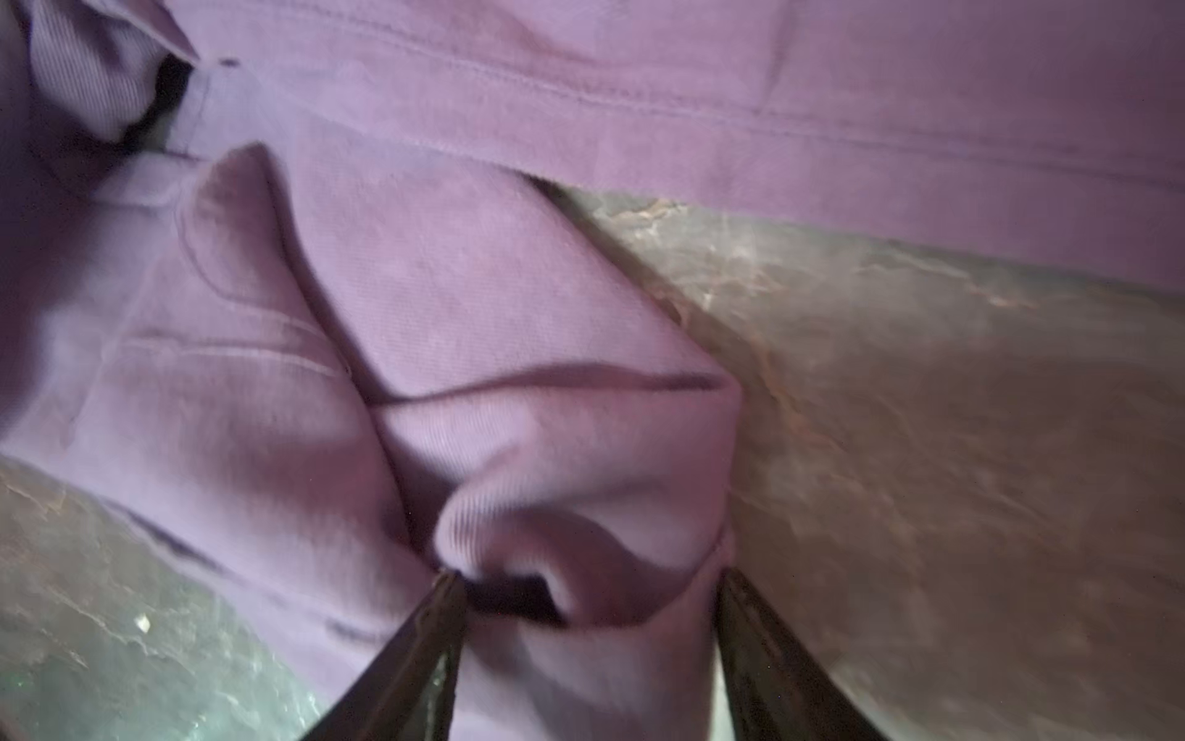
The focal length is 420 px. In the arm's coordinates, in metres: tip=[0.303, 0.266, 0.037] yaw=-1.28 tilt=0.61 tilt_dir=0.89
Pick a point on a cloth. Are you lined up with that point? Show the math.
Cloth: pixel (331, 356)
Spot straight below the gripper: (587, 601)
Error right in the image ≈ -0.075 m
Error up in the image ≈ 0.052 m
Image right, in the arm's axes = (cos(yaw), sin(yaw)) = (cos(-1.28), sin(-1.28)) = (0.287, -0.958)
Image up, in the arm's axes = (-sin(yaw), cos(yaw)) = (0.958, 0.287)
Move = error right * image right + error up * image up = -0.075 * (0.287, -0.958) + 0.052 * (0.958, 0.287) = (0.028, 0.087) m
Goal = tip + move = (0.303, 0.266) + (0.028, 0.087) = (0.331, 0.353) m
Distance to move = sqrt(0.028^2 + 0.087^2) = 0.091 m
Lined up (within 0.02 m)? 0.091 >= 0.02, so no
